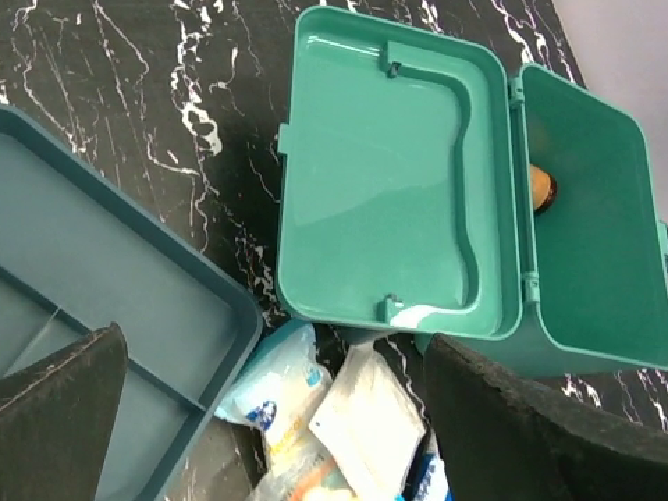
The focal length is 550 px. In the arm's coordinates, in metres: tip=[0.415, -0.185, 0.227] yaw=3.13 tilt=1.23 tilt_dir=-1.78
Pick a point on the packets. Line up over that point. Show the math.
Packets: pixel (323, 496)
Going straight down, the gripper lands at: (104, 399)
Gap right in the image ≈ 0.135 m
Gap up in the image ≈ -0.055 m
Image right, in the arm's axes = (cos(yaw), sin(yaw)) = (cos(3.13), sin(3.13)) = (-1.000, 0.012)
Image up, in the arm's axes = (-sin(yaw), cos(yaw)) = (-0.012, -1.000)
Move = gap right * image right + gap up * image up = 0.135 * (-1.000, 0.012) + (-0.055) * (-0.012, -1.000) = (-0.134, 0.057) m
New position = tip + move = (0.415, -0.185) + (-0.134, 0.057) = (0.281, -0.128) m
Distance to move = sqrt((-0.134)^2 + 0.057^2) = 0.146 m
Lined up already (within 0.02 m)? 0.146 >= 0.02, so no
